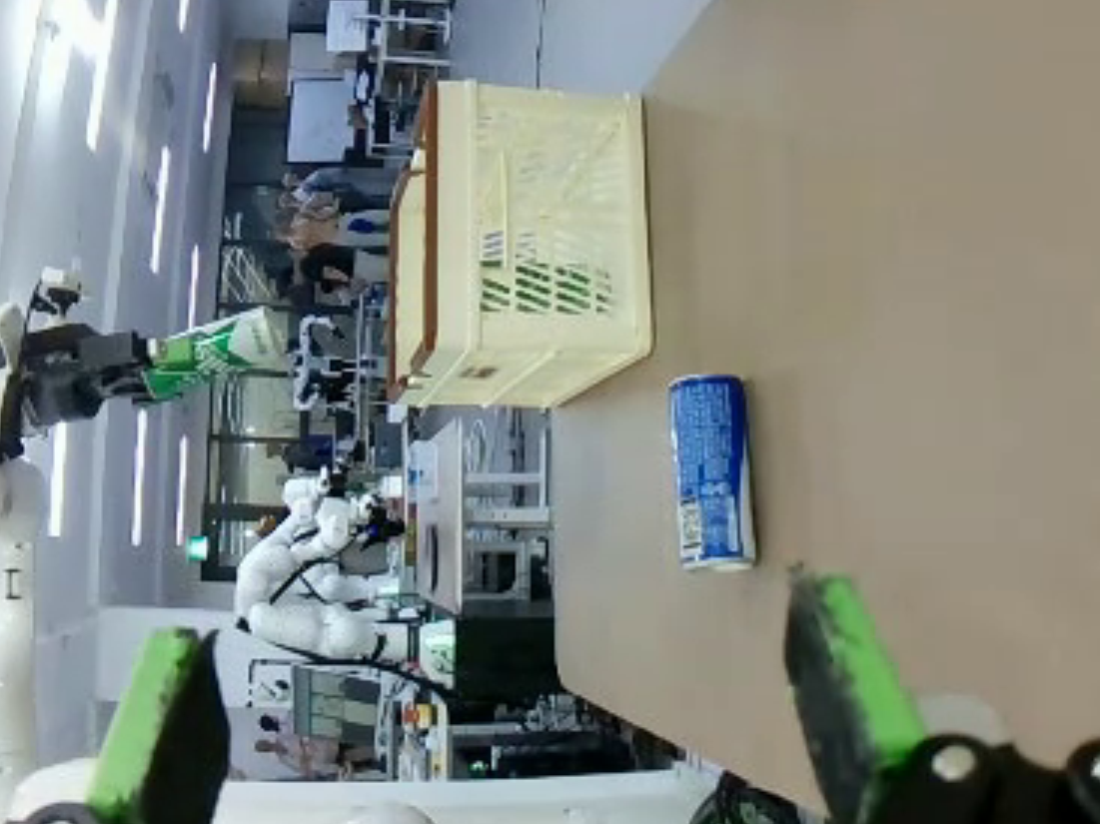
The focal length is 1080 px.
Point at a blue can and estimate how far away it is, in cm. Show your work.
Position in the image: (705, 406)
Edge pixels: (706, 375), (716, 567)
Size in the image = √((716 − 706)² + (567 − 375)²) = 192 px
Real size ≈ 13.3 cm
Distance = focal length × real size ÷ size in the image = 1080 × 13.3 ÷ 192 = 74.8 cm
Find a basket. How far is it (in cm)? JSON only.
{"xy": [520, 220], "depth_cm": 95.1}
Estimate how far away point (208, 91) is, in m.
4.840
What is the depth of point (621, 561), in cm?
102.9
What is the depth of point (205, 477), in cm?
492.5
